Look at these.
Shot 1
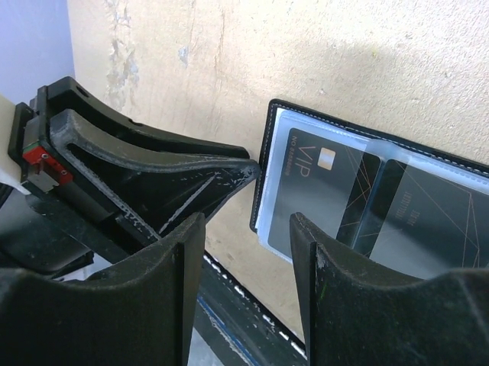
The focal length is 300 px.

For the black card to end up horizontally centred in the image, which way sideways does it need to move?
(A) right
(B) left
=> (B)
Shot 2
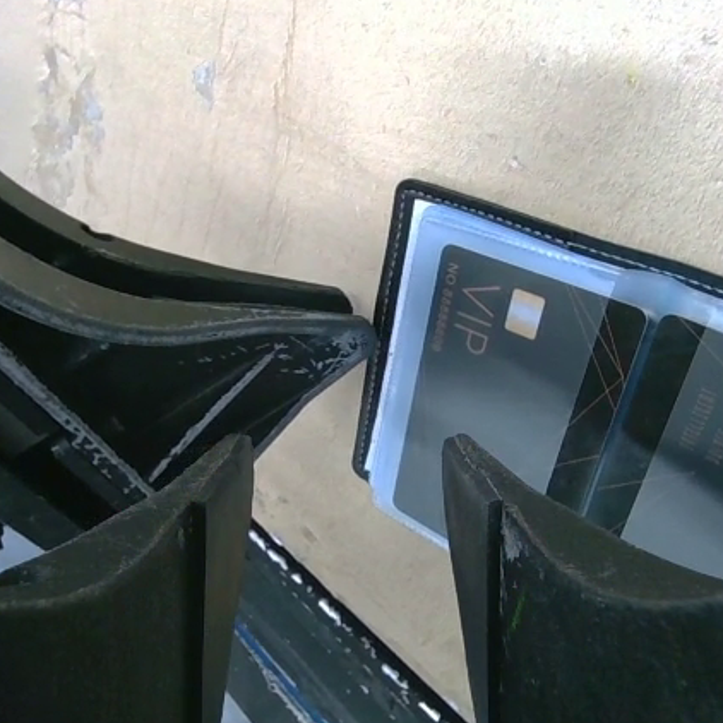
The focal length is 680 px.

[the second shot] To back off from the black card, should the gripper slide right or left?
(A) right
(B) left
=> (B)
